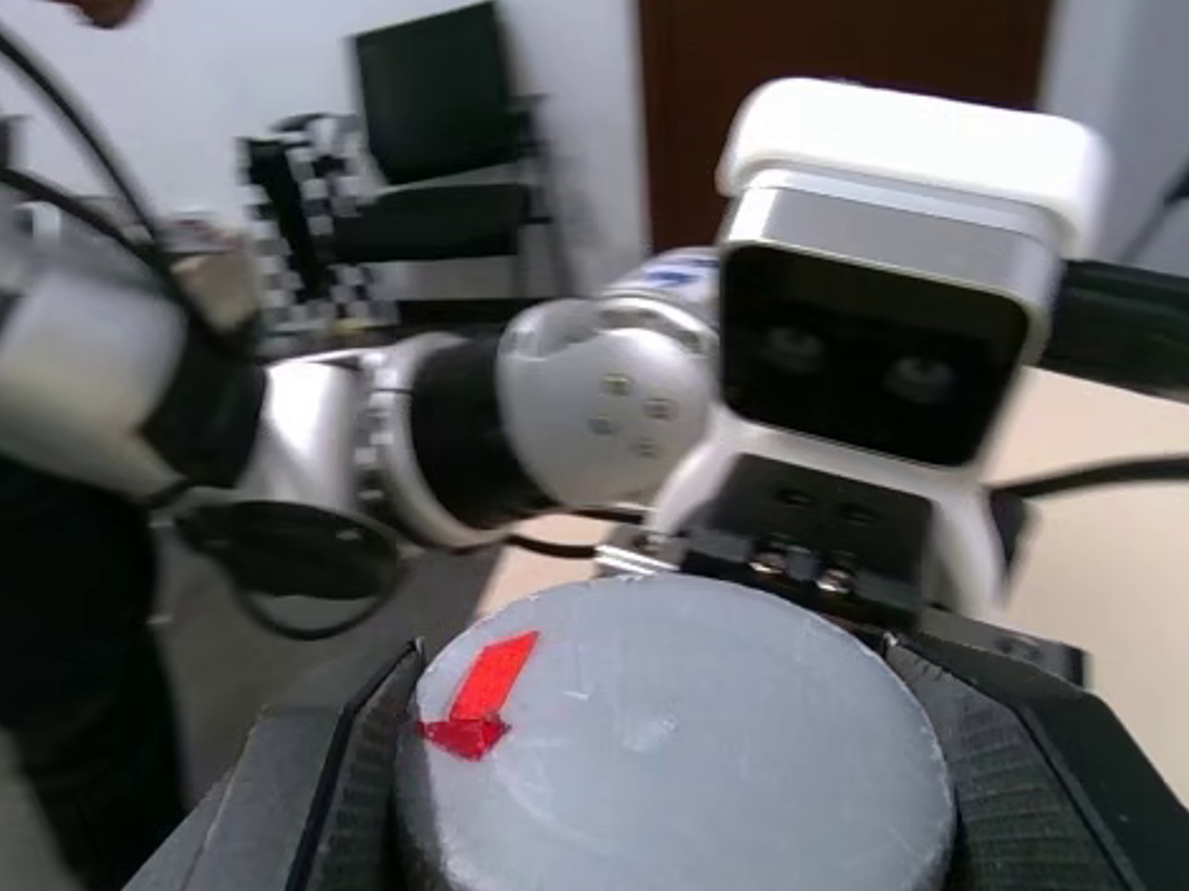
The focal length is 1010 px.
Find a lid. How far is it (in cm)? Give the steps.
Location: (672, 821)
Opposite edges: (400, 814), (952, 814)
Size in the image = 952 - 400 = 552 px
Actual size ≈ 4.4 cm
Distance = focal length · actual size / size in the image = 1010 · 4.4 / 552 = 8.1 cm
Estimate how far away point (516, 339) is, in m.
0.273
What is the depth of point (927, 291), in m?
0.125
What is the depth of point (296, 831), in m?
0.065
